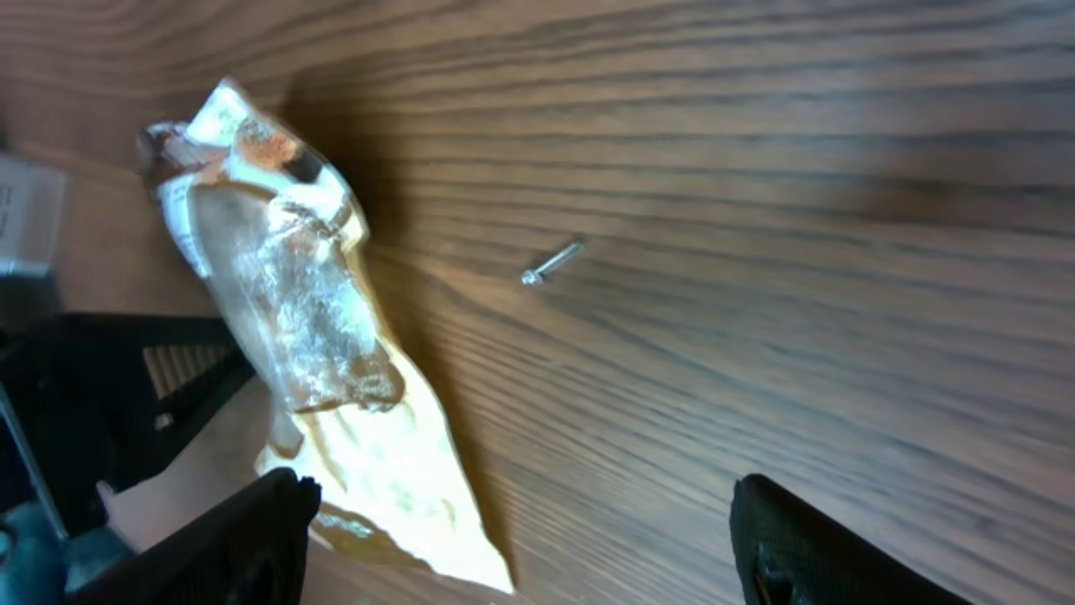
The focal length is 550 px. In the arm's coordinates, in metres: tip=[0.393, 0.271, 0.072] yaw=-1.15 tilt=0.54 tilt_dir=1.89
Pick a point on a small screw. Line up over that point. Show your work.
Small screw: at (534, 274)
Spot straight below the gripper: (674, 335)
Error right in the picture ≈ -0.047 m
Error up in the picture ≈ 0.010 m
Picture right, in the arm's axes = (cos(yaw), sin(yaw)) = (cos(-1.15), sin(-1.15)) = (0.408, -0.913)
Picture up, in the arm's axes = (-sin(yaw), cos(yaw)) = (0.913, 0.408)
Move = error right · picture right + error up · picture up = -0.047 · (0.408, -0.913) + 0.010 · (0.913, 0.408) = (-0.010, 0.047) m
New position = tip + move = (0.393, 0.271) + (-0.010, 0.047) = (0.383, 0.318) m
Distance to move = √((-0.010)² + 0.047²) = 0.048 m
Lined up already (within 0.02 m)? 0.048 ≥ 0.02, so no
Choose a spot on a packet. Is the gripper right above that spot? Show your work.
Packet: at (262, 215)
Spot straight below the gripper: (674, 335)
Error right in the picture ≈ -0.138 m
Error up in the picture ≈ 0.025 m
Picture right, in the arm's axes = (cos(yaw), sin(yaw)) = (cos(-1.15), sin(-1.15)) = (0.408, -0.913)
Picture up, in the arm's axes = (-sin(yaw), cos(yaw)) = (0.913, 0.408)
Move = error right · picture right + error up · picture up = -0.138 · (0.408, -0.913) + 0.025 · (0.913, 0.408) = (-0.033, 0.136) m
New position = tip + move = (0.393, 0.271) + (-0.033, 0.136) = (0.360, 0.407) m
Distance to move = √((-0.033)² + 0.136²) = 0.140 m
Lined up (within 0.02 m)? 0.140 ≥ 0.02, so no
